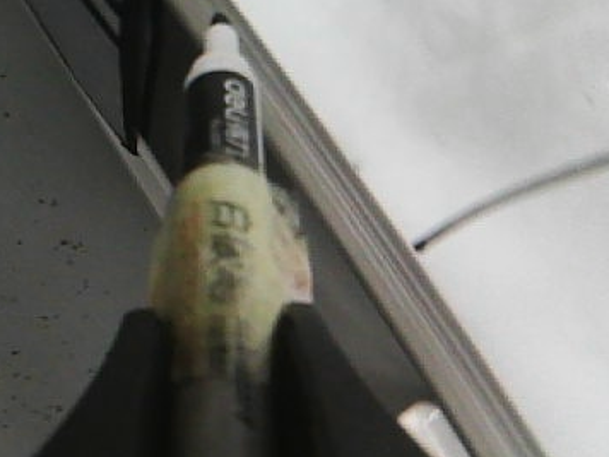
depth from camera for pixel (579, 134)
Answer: 9.3 inches
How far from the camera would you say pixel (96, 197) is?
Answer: 44.3 inches
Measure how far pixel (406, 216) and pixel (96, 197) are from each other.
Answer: 35.9 inches
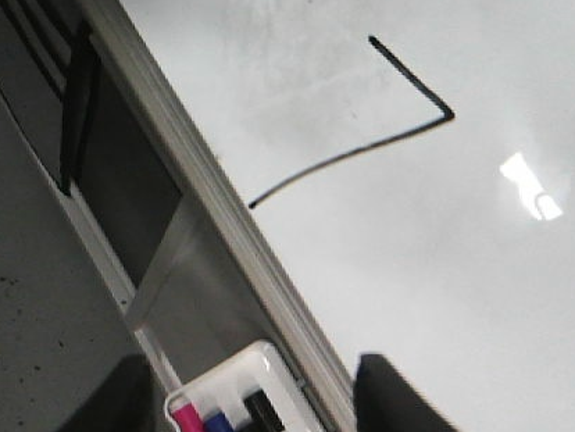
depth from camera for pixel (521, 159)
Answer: 11.0 inches
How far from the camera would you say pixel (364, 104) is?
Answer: 12.0 inches
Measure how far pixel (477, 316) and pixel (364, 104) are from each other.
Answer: 4.1 inches
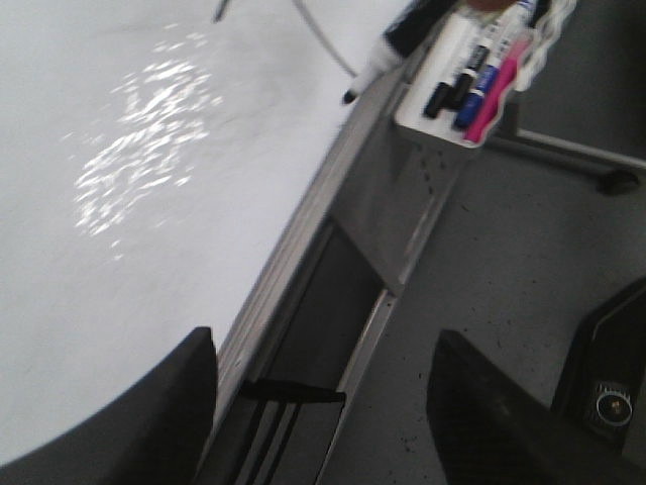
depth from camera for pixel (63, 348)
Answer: 9.4 inches
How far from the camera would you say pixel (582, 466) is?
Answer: 2.6 inches
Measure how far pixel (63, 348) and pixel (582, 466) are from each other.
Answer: 9.3 inches
